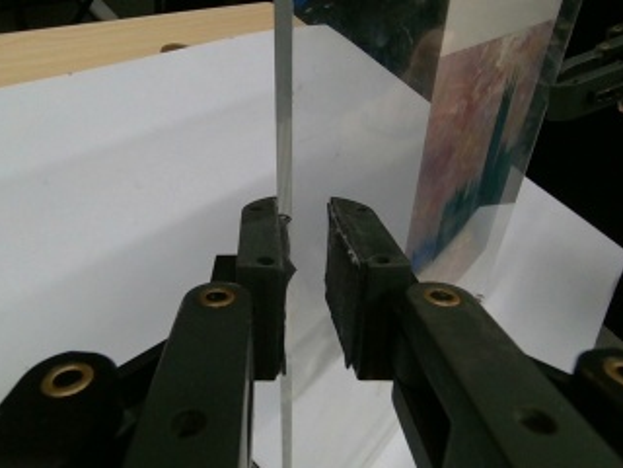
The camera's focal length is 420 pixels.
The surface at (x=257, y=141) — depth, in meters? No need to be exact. 0.41m
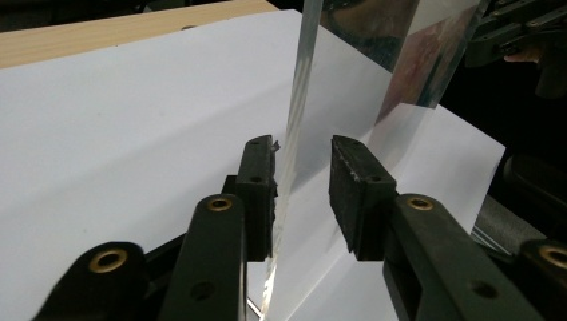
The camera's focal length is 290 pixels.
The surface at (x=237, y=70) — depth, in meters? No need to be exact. 0.44m
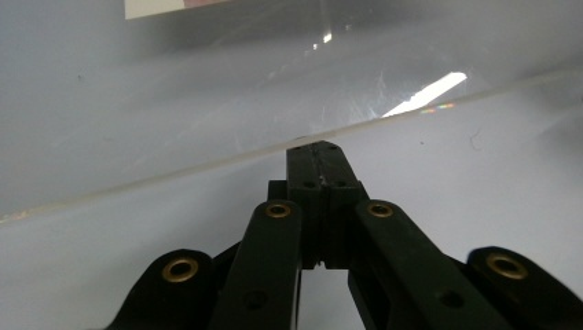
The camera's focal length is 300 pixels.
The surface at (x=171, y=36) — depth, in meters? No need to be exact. 0.15m
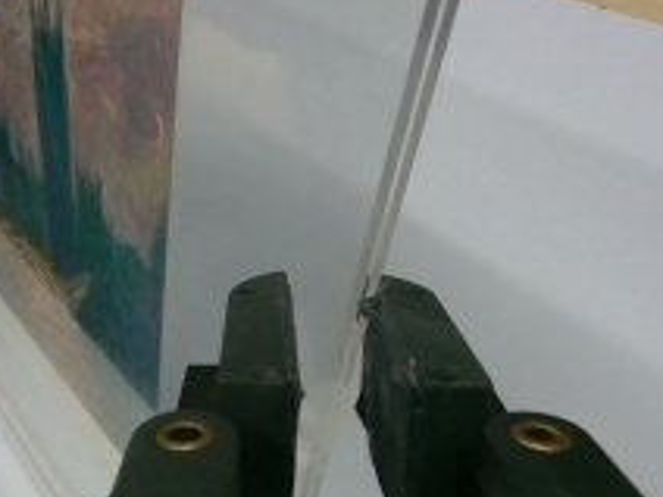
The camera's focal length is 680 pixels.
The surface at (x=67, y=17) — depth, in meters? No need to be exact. 0.13m
